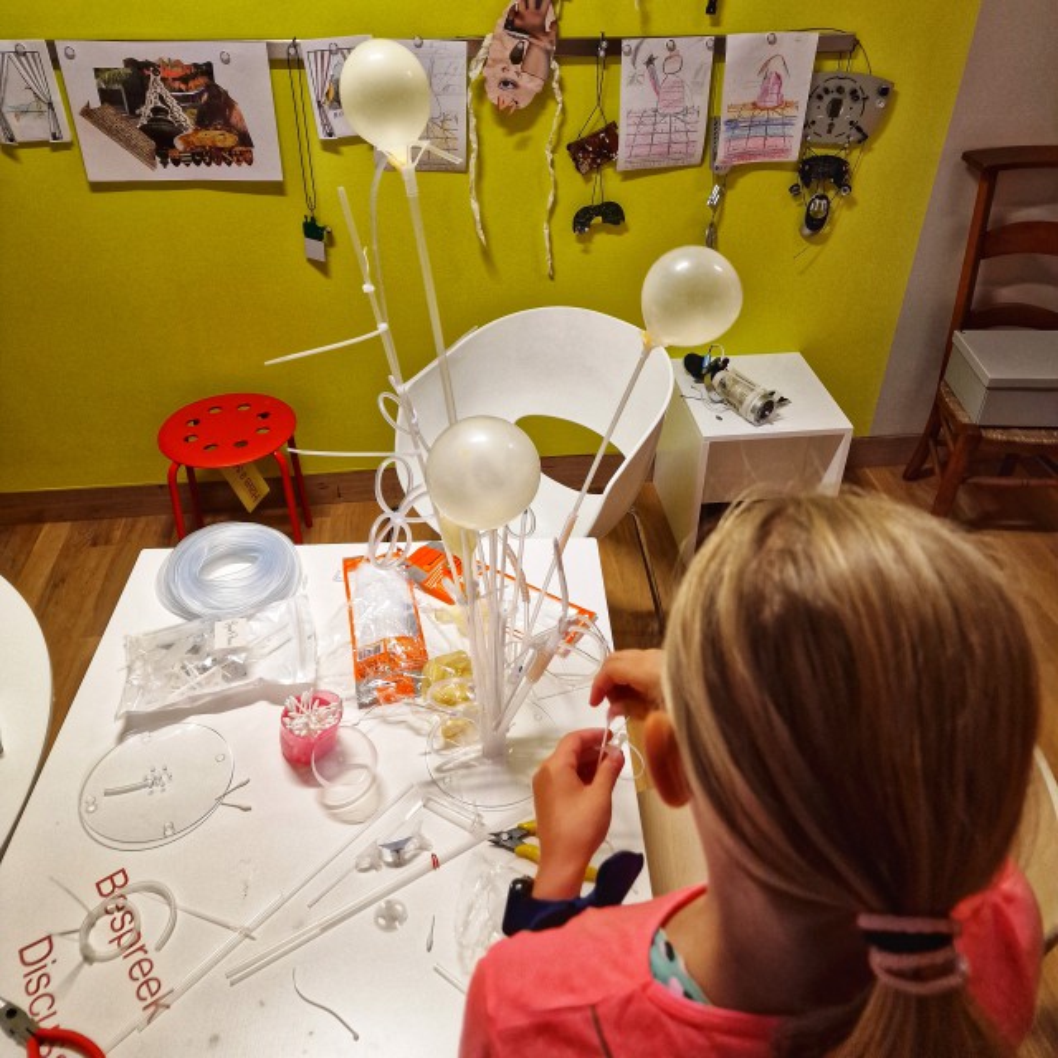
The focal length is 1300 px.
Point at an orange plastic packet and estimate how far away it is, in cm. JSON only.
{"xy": [440, 589], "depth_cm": 154.4}
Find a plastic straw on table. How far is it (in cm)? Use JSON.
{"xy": [243, 933], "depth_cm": 120.1}
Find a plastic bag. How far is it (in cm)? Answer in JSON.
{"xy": [220, 658], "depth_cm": 143.0}
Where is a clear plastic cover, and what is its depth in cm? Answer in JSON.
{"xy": [156, 786], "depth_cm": 131.8}
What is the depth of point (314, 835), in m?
1.28
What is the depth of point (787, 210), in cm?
221.1
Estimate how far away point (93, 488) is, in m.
2.43
